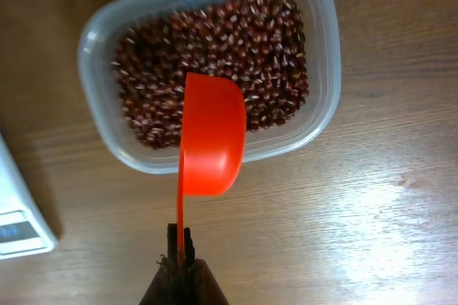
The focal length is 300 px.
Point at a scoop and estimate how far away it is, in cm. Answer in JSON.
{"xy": [214, 110], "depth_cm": 11.7}
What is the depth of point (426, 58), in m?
0.228
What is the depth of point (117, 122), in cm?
21.9
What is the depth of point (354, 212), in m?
0.286
